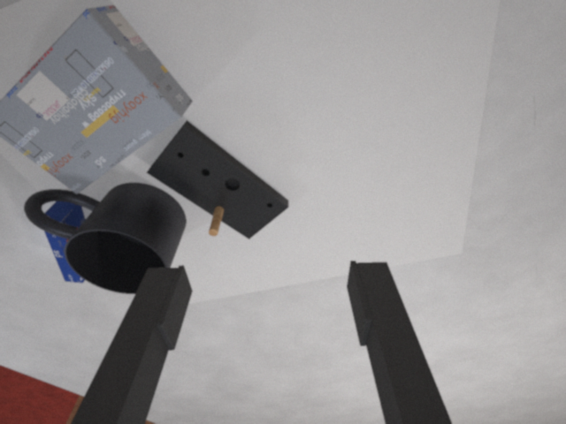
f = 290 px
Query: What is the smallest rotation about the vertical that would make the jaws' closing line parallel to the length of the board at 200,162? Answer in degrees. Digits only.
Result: 46
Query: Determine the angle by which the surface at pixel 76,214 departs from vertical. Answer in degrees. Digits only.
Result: 0
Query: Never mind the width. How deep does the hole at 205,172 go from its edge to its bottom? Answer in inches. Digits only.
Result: 0.3
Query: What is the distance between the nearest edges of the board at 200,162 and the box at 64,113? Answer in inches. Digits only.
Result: 0.3
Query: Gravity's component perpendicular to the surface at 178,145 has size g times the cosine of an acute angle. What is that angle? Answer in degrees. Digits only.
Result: 0
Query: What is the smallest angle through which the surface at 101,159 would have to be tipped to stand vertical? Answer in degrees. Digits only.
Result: 90
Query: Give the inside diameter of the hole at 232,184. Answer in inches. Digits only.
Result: 0.5
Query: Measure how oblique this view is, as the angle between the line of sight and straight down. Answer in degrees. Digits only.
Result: 39
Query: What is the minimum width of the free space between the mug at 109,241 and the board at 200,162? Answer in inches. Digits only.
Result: 0.6
